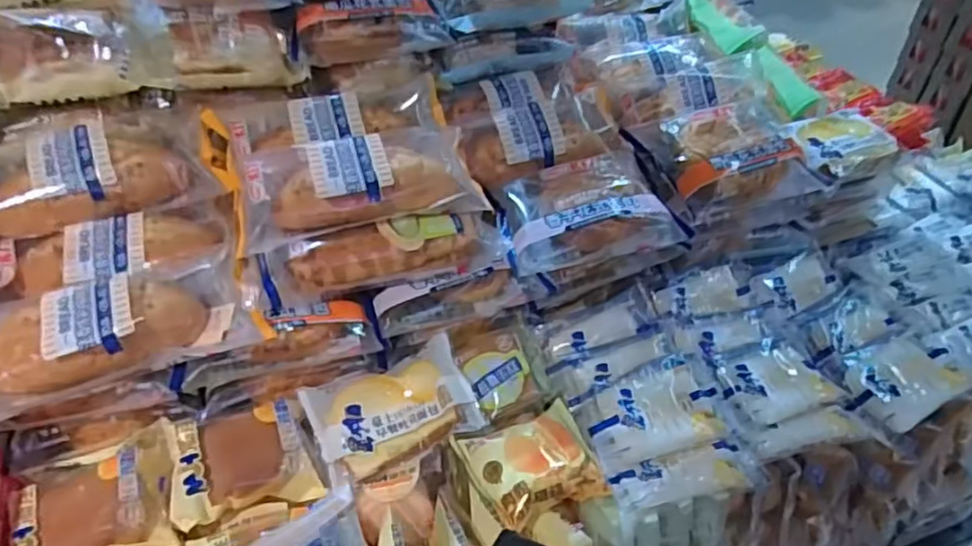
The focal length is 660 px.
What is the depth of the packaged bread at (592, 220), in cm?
63.4
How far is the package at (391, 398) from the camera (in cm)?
57.7
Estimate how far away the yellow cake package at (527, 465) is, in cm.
55.3
